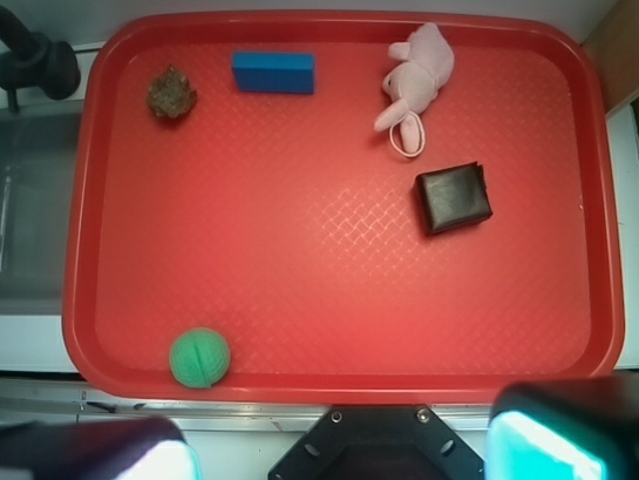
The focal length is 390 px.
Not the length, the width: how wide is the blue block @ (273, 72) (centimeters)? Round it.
3 centimeters wide.
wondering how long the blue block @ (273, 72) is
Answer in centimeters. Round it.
Around 7 centimeters long.
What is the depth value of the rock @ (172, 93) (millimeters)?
The depth is 305 millimeters.
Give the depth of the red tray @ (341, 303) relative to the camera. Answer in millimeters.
Estimated at 313 millimeters.
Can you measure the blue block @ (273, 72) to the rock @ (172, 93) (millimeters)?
Roughly 84 millimeters.
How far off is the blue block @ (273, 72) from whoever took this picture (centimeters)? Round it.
31 centimeters or so.
